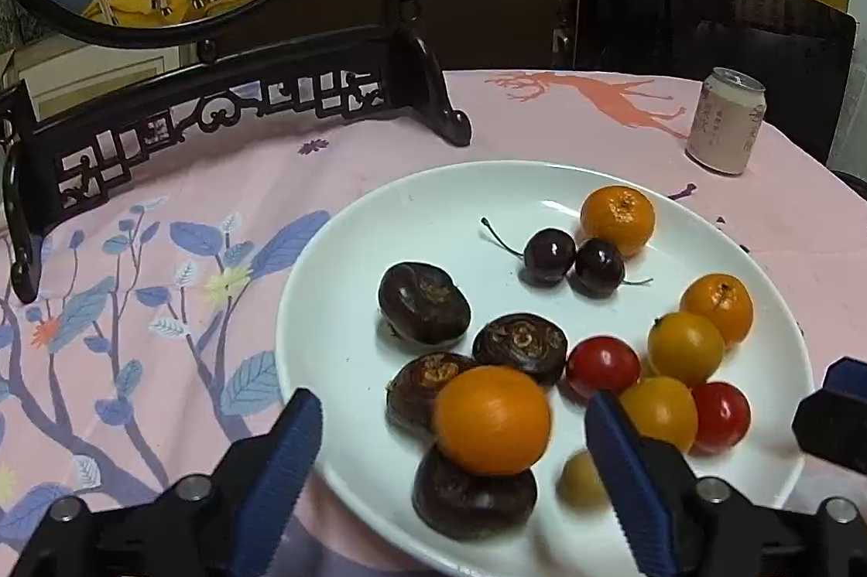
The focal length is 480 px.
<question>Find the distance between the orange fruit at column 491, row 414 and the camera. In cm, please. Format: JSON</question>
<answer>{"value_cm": 13.7}</answer>
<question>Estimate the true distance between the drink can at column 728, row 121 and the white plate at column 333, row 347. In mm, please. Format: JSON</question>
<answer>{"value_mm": 373}</answer>
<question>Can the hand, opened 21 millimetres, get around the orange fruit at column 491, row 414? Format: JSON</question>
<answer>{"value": false}</answer>
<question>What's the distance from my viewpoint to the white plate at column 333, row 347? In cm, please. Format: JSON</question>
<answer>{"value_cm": 20.6}</answer>
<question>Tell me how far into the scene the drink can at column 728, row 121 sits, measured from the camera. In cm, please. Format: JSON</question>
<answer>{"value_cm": 35.6}</answer>
